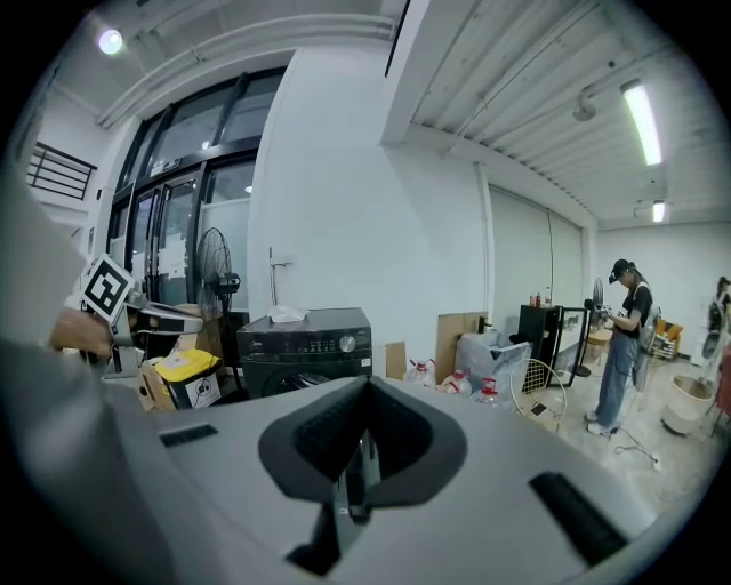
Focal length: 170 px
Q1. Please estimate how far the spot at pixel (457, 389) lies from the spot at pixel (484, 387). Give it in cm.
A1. ~34.2 cm

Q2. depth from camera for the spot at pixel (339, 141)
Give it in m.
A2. Looks like 1.355 m.

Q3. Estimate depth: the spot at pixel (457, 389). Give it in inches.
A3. Somewhere near 35.6 in.

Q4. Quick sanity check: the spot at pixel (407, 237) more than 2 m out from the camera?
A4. No

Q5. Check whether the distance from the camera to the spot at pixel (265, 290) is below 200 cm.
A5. Yes

